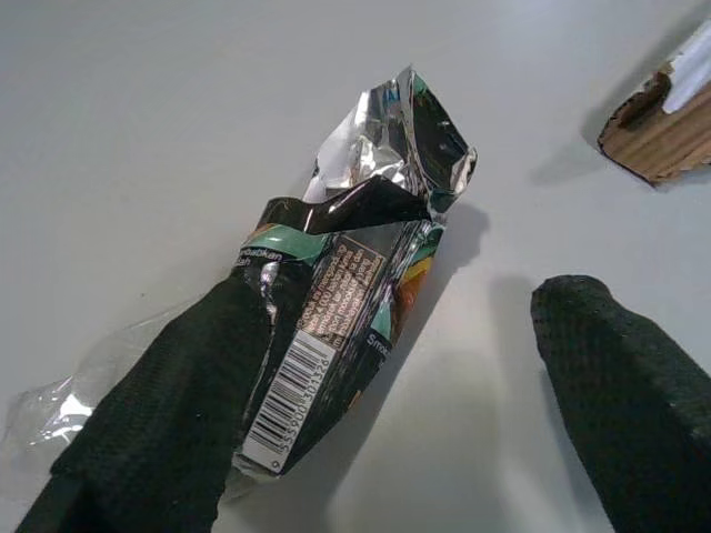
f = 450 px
[request] When you look at this picture and think about how far things are from the camera, which would you say is nearer, the crumpled foil snack wrapper @ 356,255 or point 204,319?
[reply] point 204,319
[request] How far off is point 540,291 from the crumpled foil snack wrapper @ 356,255? (in millimeters)
[reply] ~43 mm
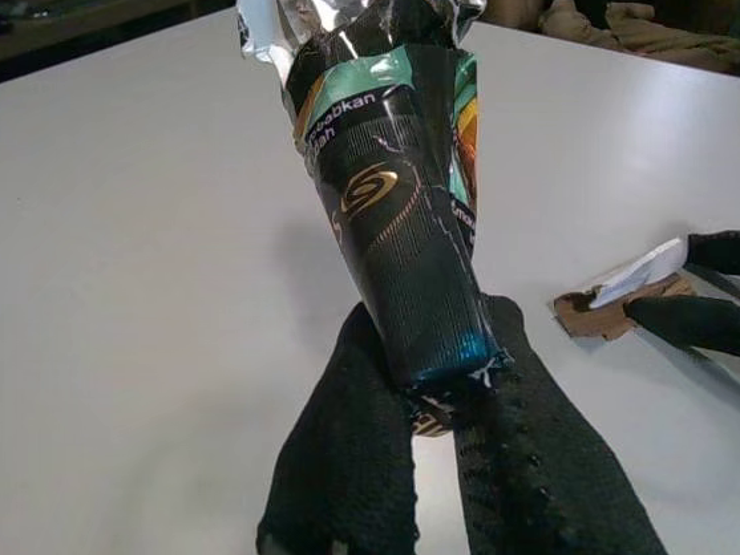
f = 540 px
[request] When you look at this picture and think about how far things are from the camera, which would you say is nearer, point 45,546 or point 373,201?
[reply] point 373,201
[request] How far off is the bag @ 393,230 from point 599,306? (in millimeters)
[reply] ~262 mm
